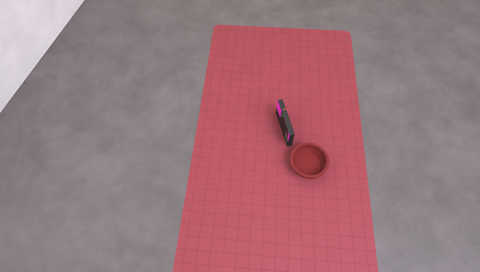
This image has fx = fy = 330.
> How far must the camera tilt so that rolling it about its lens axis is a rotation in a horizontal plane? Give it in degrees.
30
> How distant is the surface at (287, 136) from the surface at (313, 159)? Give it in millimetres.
57
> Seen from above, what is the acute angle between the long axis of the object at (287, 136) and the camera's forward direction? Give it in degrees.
12
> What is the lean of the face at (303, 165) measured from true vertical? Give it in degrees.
90
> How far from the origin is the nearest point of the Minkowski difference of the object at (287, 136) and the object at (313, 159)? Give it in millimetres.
12
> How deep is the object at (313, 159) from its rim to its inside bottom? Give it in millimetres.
17
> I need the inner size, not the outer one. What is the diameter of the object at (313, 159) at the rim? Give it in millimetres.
54
